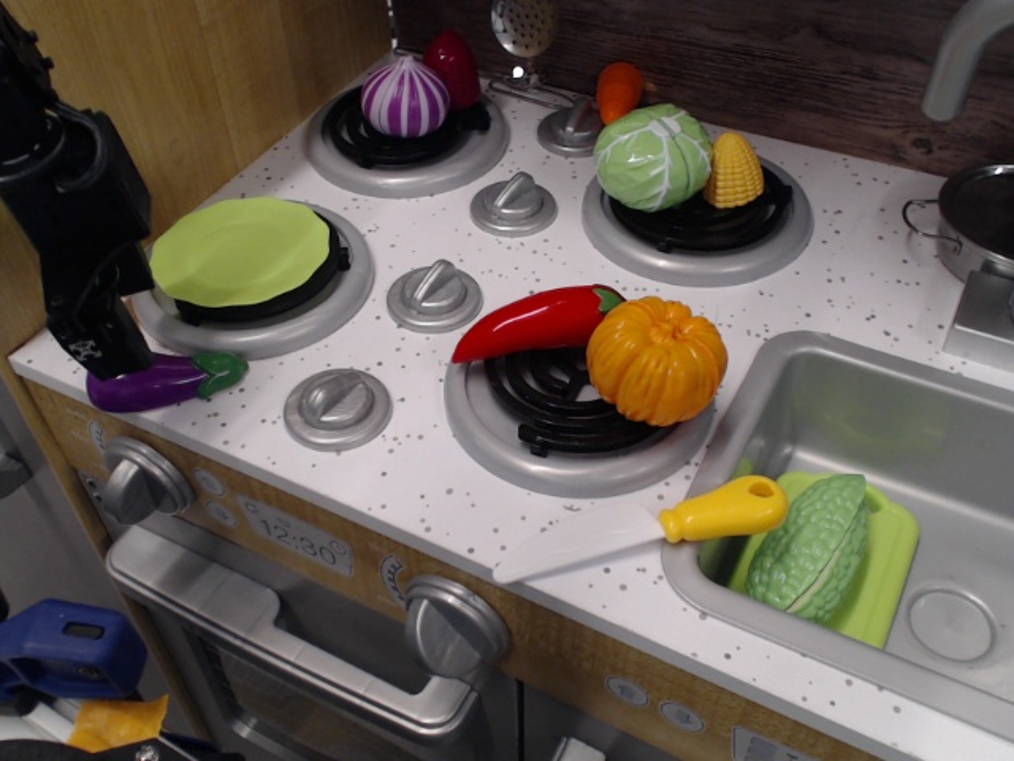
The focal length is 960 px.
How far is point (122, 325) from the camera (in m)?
0.407
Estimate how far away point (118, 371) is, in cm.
43.7
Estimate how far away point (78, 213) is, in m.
0.391
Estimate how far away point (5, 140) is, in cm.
36.4
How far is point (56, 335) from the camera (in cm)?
40.1
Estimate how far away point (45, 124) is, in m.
0.379
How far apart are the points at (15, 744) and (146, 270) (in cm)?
26.1
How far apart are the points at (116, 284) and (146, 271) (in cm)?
1.7
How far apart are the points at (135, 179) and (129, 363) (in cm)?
8.3
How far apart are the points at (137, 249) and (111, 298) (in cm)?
6.4
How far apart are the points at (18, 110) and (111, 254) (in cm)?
6.7
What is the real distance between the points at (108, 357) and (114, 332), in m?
0.027
